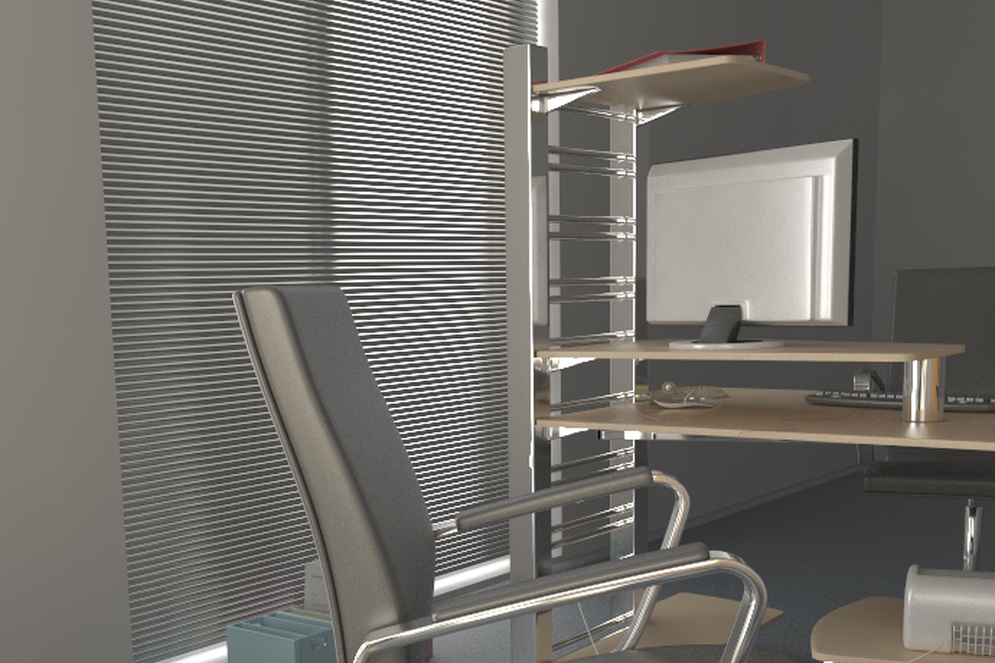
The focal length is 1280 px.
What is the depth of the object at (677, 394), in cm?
321.7
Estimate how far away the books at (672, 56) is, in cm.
288.5
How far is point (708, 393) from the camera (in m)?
3.36
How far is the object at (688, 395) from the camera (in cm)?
311.1
